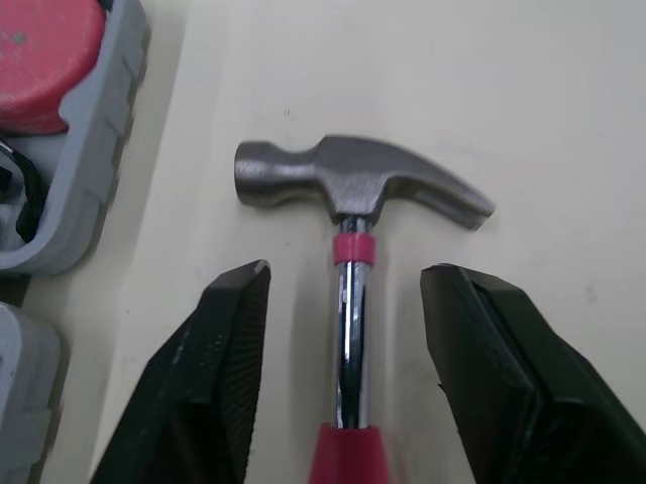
Prompt: Is pixel (274, 149) nearer the camera than pixel (520, 328), or is it the reverse?
Response: The nearer one is pixel (520, 328).

Prompt: which one is more distant pixel (118, 72) or pixel (316, 340)
Response: Looks like pixel (118, 72).

Prompt: How far from the camera would you say pixel (281, 235) is?
Response: Roughly 4.8 inches from the viewpoint.

Prompt: How far from the camera would you say pixel (397, 458) is?
Response: I'd estimate 3.9 inches.

